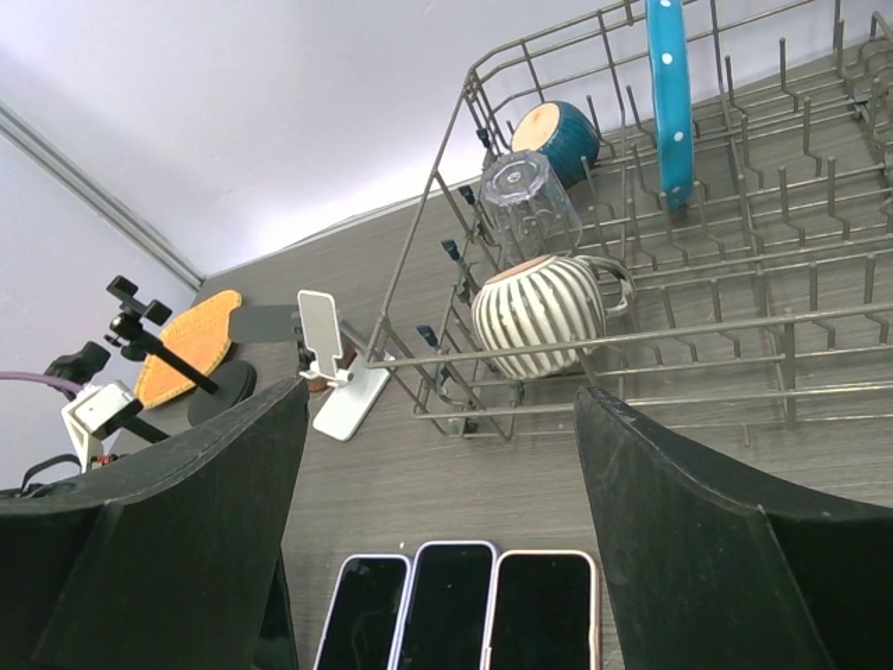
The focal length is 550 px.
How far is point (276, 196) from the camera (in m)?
0.906
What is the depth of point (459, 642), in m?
0.387
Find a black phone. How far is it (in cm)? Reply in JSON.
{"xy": [370, 592], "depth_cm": 44.7}
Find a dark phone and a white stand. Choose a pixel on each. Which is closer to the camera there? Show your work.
Dark phone: at (544, 621), depth ≈ 36.8 cm
White stand: at (357, 384), depth ≈ 62.1 cm
Depths: 36.8 < 62.1
Closer to the camera: dark phone
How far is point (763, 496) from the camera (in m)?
0.073
